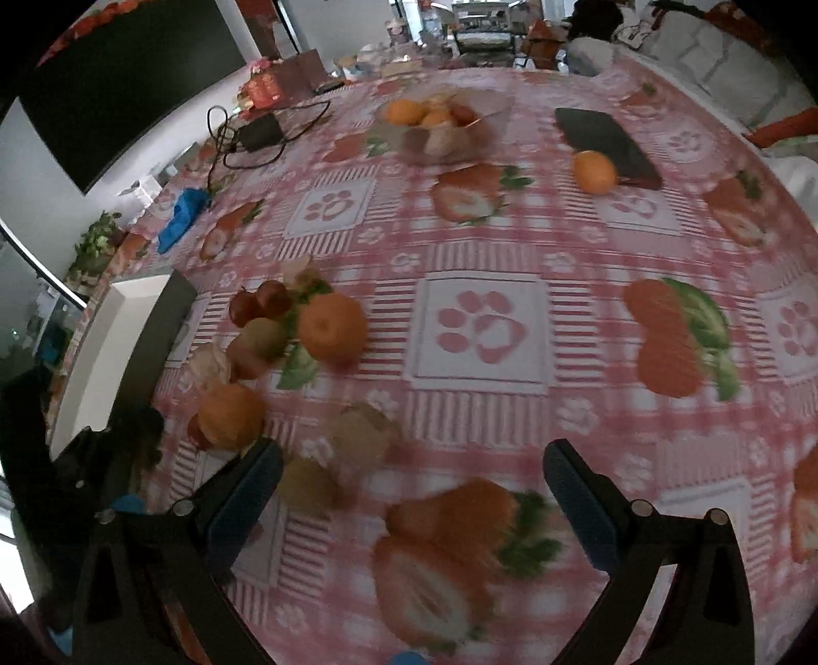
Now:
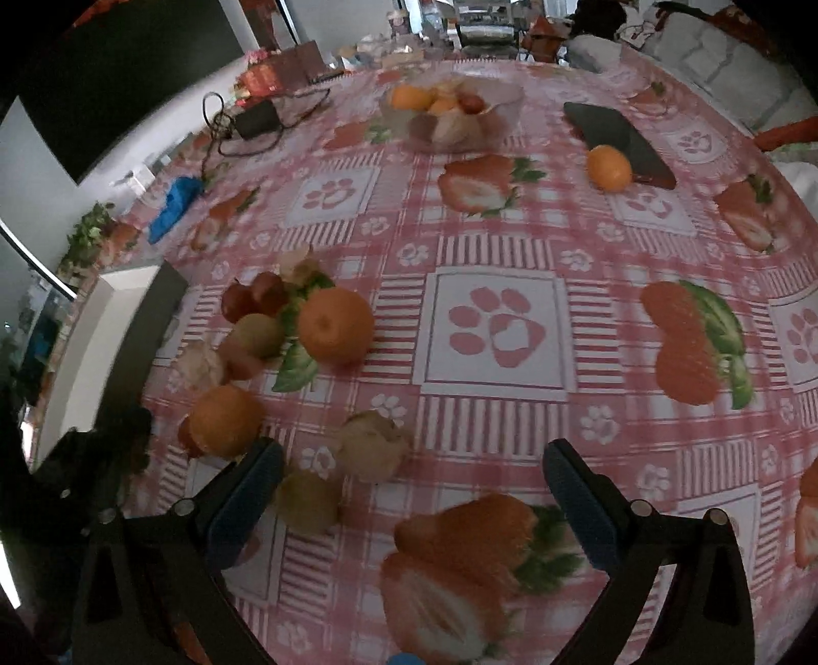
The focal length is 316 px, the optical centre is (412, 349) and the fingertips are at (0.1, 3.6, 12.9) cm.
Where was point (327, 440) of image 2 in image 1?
[325, 432]
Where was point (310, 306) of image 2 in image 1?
[310, 310]
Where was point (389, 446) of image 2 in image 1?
[380, 437]
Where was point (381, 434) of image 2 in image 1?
[374, 426]
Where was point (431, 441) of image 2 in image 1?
[420, 432]
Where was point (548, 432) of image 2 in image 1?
[528, 423]
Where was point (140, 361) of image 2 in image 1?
[151, 364]
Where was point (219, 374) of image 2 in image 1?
[227, 374]
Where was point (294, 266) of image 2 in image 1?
[296, 275]
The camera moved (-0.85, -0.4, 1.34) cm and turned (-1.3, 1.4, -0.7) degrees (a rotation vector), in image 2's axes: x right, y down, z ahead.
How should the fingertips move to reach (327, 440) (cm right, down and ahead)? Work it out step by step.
In image 1: (325, 432)
Lens distortion: small
Corrected for the turn = (325, 432) rotated by (1.3, -1.4, 0.7) degrees = (316, 424)
Shift in y = 424 − 440 = -16 px
Pixels from centre = 424 − 349 = 75 px
Depth = (focal length × move down − pixels from centre × move ahead) / shift = (316 × (-0.4) − 75 × 1.34) / (-16) = (-126.4 − 100.5) / (-16) = -226.9 / (-16) = 14.2 cm
Right of the camera ≈ -4.0 cm
Down from the camera ≈ 4.3 cm
From the fingertips = (right, down, depth) − fingertips = (-4.0, 4.3, 14.2) − (0.1, 3.6, 12.9) = (-4.1, 0.7, 1.3) cm
Would closing now pinch that exact spot? maybe
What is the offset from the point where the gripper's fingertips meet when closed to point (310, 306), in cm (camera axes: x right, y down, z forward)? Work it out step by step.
In image 1: (310, 310)
Lens distortion: small
Corrected for the turn = (310, 310) rotated by (1.3, -1.4, 0.7) degrees = (302, 301)
Shift in x = 302 − 310 = -8 px, too small to triangulate
Depth ≈ 13.7 cm
Right of the camera ≈ -4.6 cm
Down from the camera ≈ -2.0 cm
From the fingertips = (right, down, depth) − fingertips = (-4.6, -2.0, 13.7) − (0.1, 3.6, 12.9) = (-4.7, -5.6, 0.8) cm
Would closing now pinch that exact spot? no
